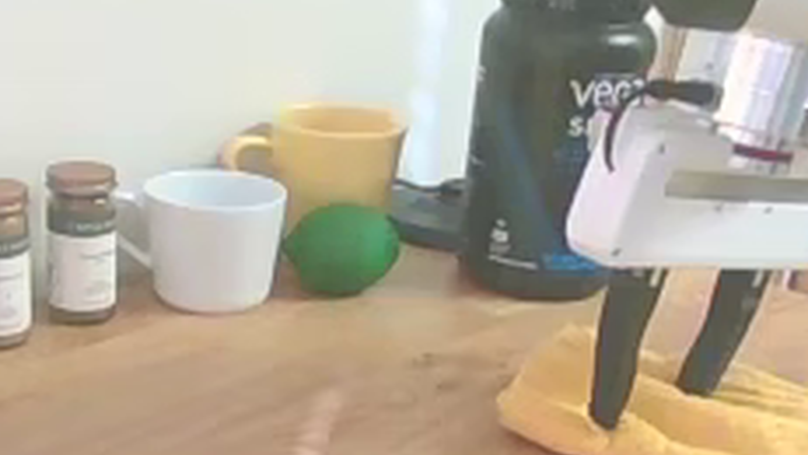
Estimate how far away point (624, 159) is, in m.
0.689
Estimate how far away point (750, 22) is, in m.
0.607
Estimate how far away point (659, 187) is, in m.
0.698
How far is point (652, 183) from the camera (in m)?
0.693
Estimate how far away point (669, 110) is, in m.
0.700
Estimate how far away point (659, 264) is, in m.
0.735
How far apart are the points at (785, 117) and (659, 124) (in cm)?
6.9
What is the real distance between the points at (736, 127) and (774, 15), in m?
0.121
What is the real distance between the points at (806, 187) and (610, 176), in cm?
15.1
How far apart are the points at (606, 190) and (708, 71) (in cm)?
8.4
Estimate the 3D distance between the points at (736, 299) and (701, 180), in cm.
9.9
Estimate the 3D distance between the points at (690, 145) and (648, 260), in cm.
6.2
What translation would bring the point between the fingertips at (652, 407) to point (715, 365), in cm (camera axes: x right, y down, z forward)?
3.6, -2.5, -0.2
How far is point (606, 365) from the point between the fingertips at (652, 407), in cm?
5.0
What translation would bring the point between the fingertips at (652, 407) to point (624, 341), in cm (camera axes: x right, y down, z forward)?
-2.9, -3.7, -4.3
